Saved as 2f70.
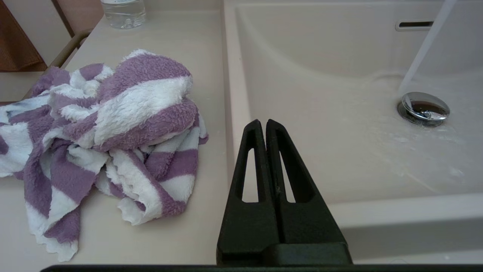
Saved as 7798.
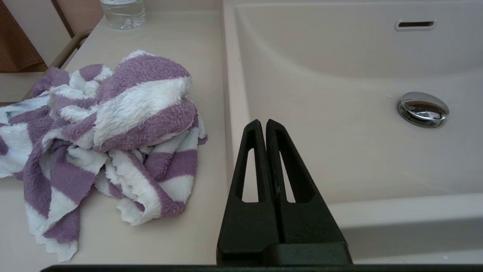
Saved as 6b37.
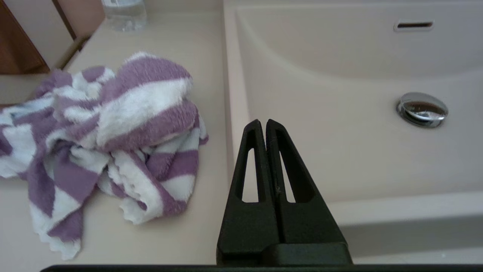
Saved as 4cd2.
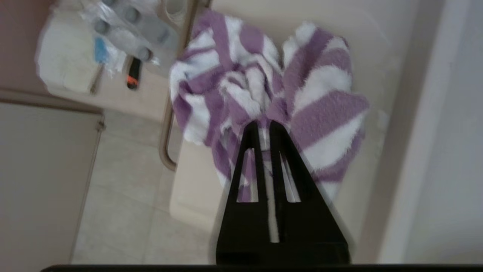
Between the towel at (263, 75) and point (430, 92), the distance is 13.0 cm.
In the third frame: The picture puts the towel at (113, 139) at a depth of 18.5 cm.
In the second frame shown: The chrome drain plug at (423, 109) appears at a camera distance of 38.3 cm.
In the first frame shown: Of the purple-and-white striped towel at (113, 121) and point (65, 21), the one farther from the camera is point (65, 21).
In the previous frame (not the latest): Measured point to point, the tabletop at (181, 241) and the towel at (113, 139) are 9.3 cm apart.
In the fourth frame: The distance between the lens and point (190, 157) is 30.1 cm.
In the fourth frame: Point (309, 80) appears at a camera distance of 18.2 cm.
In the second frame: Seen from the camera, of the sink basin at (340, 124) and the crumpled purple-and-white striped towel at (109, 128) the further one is the sink basin.
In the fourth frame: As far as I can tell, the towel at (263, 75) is 22.5 cm from the camera.
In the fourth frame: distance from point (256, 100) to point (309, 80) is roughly 5.3 cm
